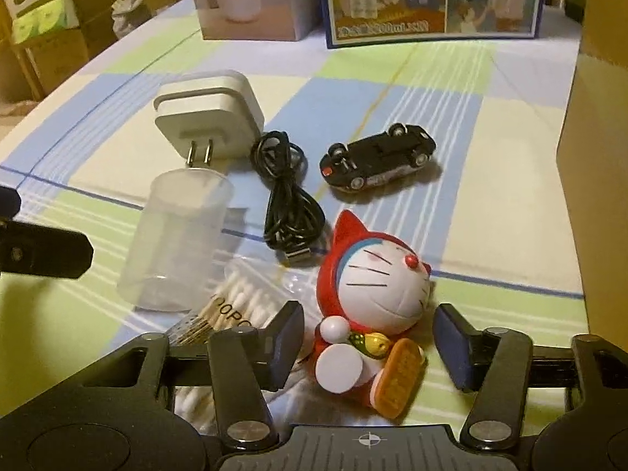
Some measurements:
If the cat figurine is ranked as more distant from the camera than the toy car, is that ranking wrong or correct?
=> Wrong
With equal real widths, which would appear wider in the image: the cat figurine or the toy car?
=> The cat figurine
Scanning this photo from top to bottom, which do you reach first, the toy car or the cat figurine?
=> The toy car
